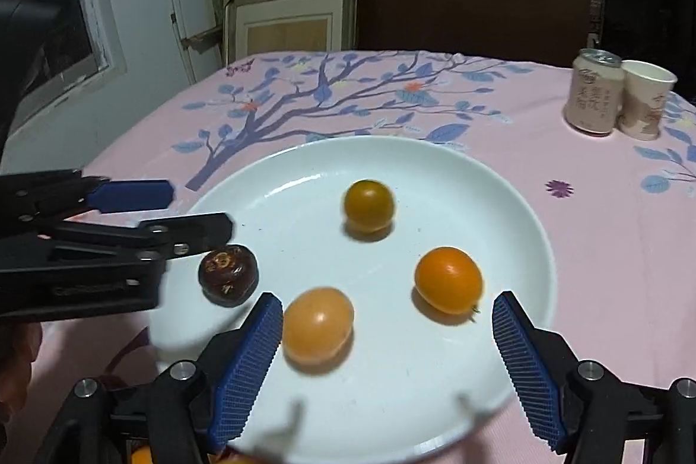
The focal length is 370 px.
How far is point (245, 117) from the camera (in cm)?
44.3
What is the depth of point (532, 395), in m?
0.080
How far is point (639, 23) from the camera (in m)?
0.846
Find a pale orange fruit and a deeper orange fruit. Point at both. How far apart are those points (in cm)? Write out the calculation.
Pale orange fruit: at (317, 323), depth ≈ 17.6 cm
Deeper orange fruit: at (450, 279), depth ≈ 19.4 cm
Difference in the image plane ≈ 7.2 cm
Depth difference = 19.4 − 17.6 = 1.8 cm
Straight-line distance = √(difference in the image plane² + depth difference²) = √(7.2² + 1.8²) = 7.4 cm
